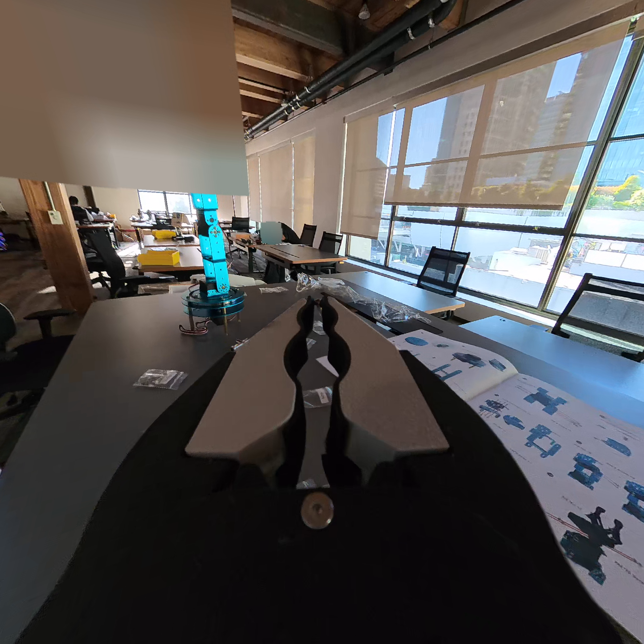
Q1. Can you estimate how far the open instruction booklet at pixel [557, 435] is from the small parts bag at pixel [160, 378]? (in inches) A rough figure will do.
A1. Close to 21in.

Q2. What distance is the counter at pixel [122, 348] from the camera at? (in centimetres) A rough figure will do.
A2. It's roughly 48cm from the lens.

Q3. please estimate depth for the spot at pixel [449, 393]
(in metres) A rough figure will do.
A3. 0.08m, roughly.

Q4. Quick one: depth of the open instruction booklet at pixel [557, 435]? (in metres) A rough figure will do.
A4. It's 0.33m away.

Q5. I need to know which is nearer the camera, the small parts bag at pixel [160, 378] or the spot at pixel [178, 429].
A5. The spot at pixel [178, 429], I think.

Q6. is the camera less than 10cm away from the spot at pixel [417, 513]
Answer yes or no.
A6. Yes

